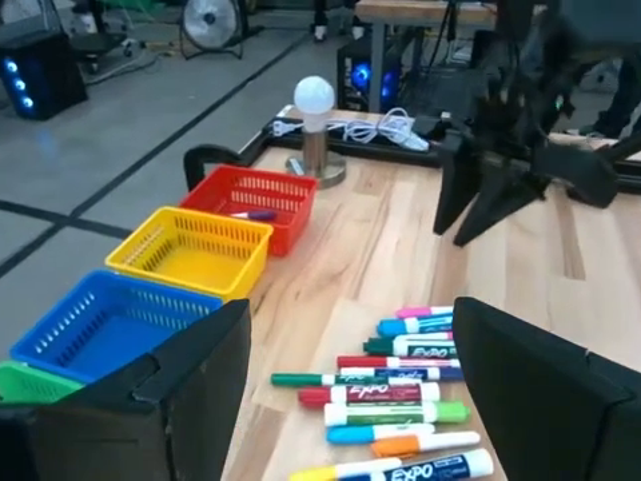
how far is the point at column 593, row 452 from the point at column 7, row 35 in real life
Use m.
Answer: 3.902 metres
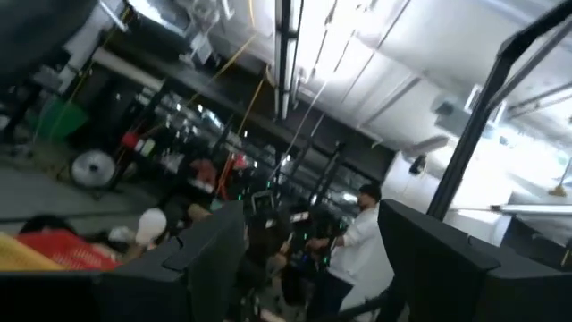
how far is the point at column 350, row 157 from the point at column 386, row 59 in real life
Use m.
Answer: 2.163 metres
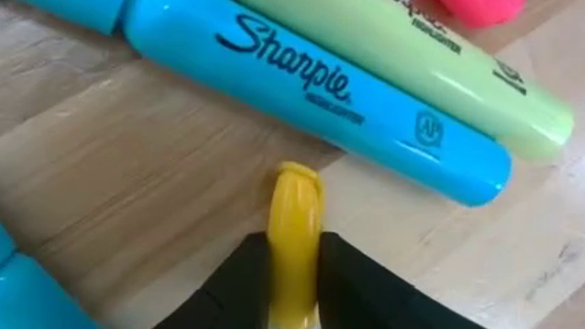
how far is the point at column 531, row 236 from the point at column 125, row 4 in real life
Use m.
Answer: 0.133 metres
